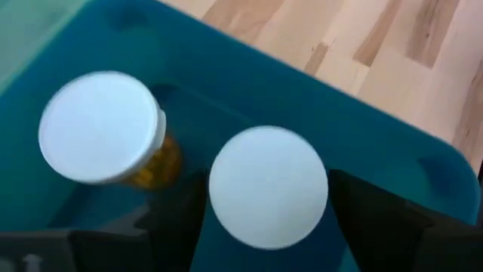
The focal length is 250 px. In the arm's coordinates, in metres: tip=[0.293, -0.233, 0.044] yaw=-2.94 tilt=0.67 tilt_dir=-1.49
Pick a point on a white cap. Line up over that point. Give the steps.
White cap: at (269, 188)
Spot straight below the gripper: (266, 181)
Gap right in the image ~ -0.001 m
Gap up in the image ~ -0.006 m
Image right, in the arm's axes = (cos(yaw), sin(yaw)) = (cos(-2.94), sin(-2.94)) = (-0.980, -0.200)
Image up, in the arm's axes = (-sin(yaw), cos(yaw)) = (0.200, -0.980)
Move = gap right * image right + gap up * image up = -0.001 * (-0.980, -0.200) + (-0.006) * (0.200, -0.980) = (0.000, 0.006) m
New position = tip + move = (0.293, -0.233) + (0.000, 0.006) = (0.293, -0.227) m
Length of the move = sqrt(0.000**2 + 0.006**2) = 0.006 m
Already lined up (within 0.02 m)? 0.006 < 0.02, so yes
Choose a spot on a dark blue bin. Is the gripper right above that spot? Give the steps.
Dark blue bin: at (240, 91)
Spot straight below the gripper: (266, 181)
Gap right in the image ~ -0.010 m
Gap up in the image ~ 0.058 m
Image right, in the arm's axes = (cos(yaw), sin(yaw)) = (cos(-2.94), sin(-2.94)) = (-0.980, -0.200)
Image up, in the arm's axes = (-sin(yaw), cos(yaw)) = (0.200, -0.980)
Move = gap right * image right + gap up * image up = -0.010 * (-0.980, -0.200) + 0.058 * (0.200, -0.980) = (0.021, -0.055) m
New position = tip + move = (0.293, -0.233) + (0.021, -0.055) = (0.314, -0.288) m
Length of the move = sqrt(0.021**2 + (-0.055)**2) = 0.059 m
Lined up (within 0.02 m)? 0.059 >= 0.02, so no
